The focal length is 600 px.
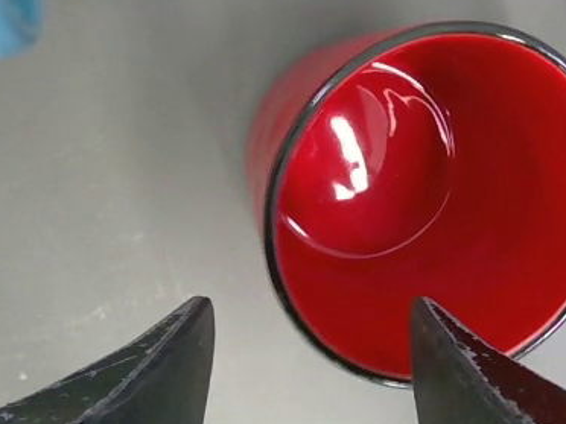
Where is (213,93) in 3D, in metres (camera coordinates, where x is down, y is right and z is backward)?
(-0.040, -0.023, -0.204)

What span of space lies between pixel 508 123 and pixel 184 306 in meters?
0.107

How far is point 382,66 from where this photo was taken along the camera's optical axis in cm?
20.9

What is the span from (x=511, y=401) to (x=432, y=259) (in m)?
0.133

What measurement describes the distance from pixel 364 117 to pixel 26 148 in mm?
114

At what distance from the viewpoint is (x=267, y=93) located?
0.206 metres

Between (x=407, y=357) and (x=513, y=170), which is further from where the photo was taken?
(x=513, y=170)

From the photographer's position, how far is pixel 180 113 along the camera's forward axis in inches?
8.02

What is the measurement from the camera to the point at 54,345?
8.53 inches

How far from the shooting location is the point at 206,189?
211 millimetres

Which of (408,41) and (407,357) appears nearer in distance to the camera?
(408,41)

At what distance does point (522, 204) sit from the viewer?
0.574 feet

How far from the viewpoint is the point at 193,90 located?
0.664ft

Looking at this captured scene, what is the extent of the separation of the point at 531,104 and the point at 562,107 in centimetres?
1.3

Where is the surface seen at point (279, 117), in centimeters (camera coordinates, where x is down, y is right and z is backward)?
(-2.8, -0.1, -17.8)

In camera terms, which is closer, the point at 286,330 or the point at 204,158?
the point at 204,158

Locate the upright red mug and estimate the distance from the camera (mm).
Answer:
[440,201], 225 mm

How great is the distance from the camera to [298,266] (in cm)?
20.4
